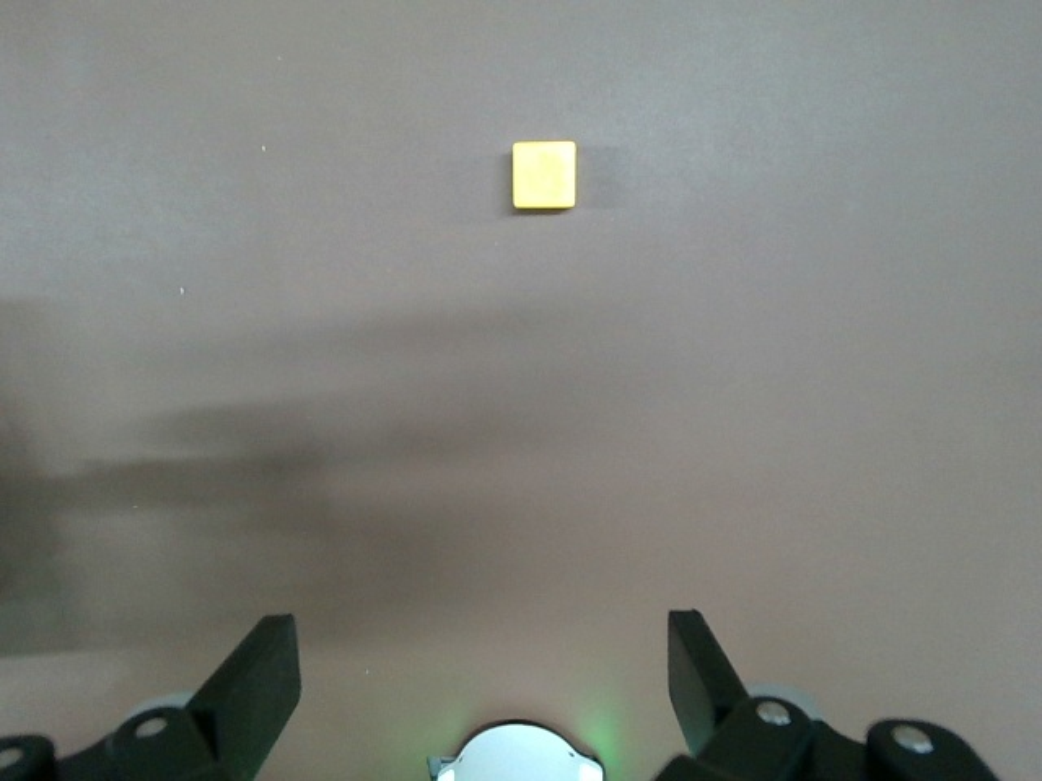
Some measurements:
**Question:** What width must the gripper clear to close on the bright yellow block at (544, 163)? [centimetres]
**Answer:** About 5.0 centimeters.

